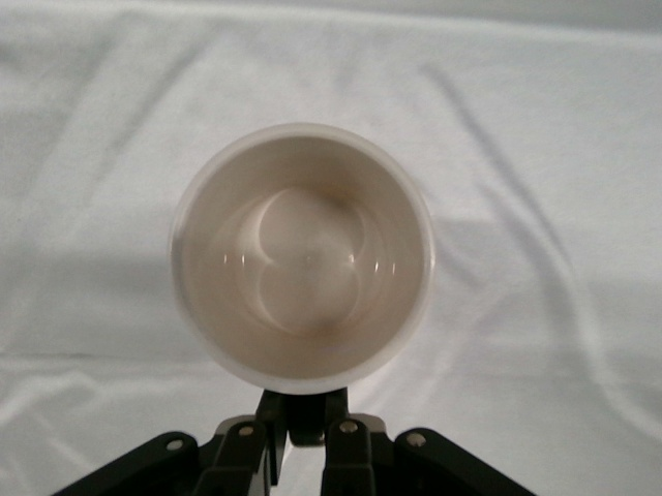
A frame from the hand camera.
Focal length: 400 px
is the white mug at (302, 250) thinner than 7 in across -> yes
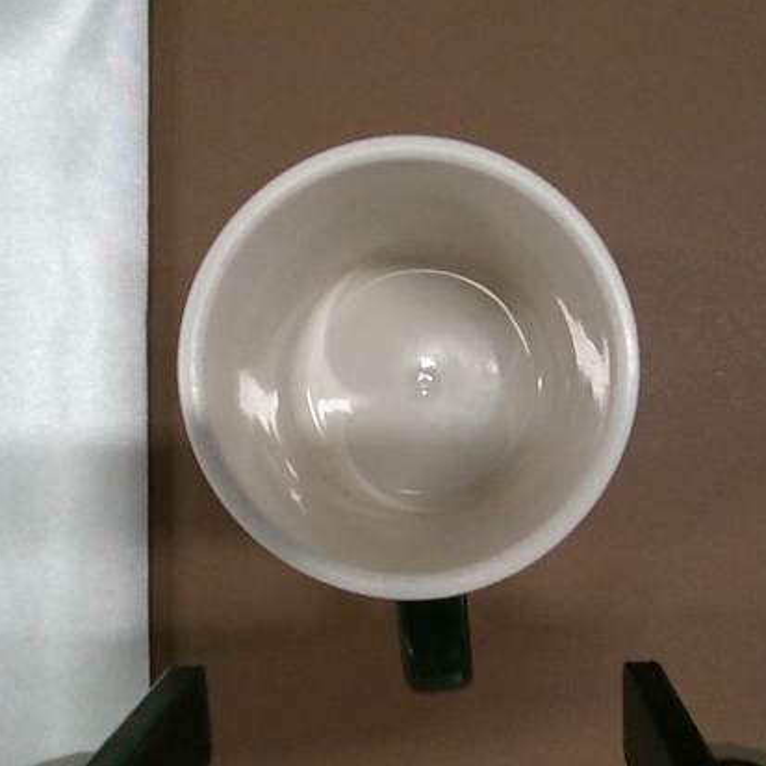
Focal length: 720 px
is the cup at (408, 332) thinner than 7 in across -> yes
